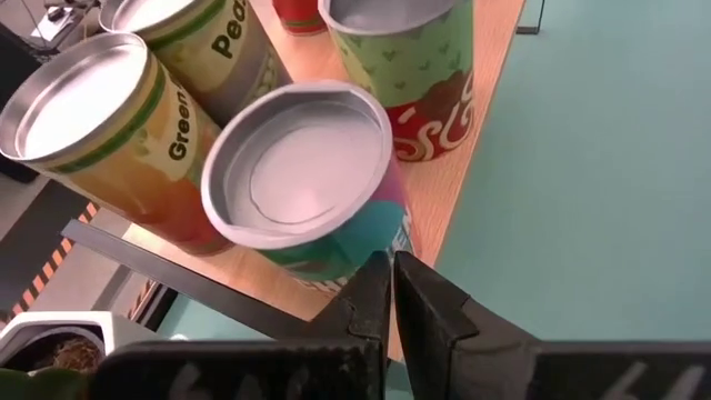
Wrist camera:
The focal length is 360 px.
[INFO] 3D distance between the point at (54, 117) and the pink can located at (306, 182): 11.1 centimeters
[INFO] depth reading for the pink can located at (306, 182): 11.4 centimeters
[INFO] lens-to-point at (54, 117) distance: 14.1 centimeters
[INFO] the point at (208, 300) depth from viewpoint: 15.4 centimeters
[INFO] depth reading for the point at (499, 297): 29.4 centimeters
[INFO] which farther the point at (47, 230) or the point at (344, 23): the point at (47, 230)
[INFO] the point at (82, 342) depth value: 23.2 centimeters
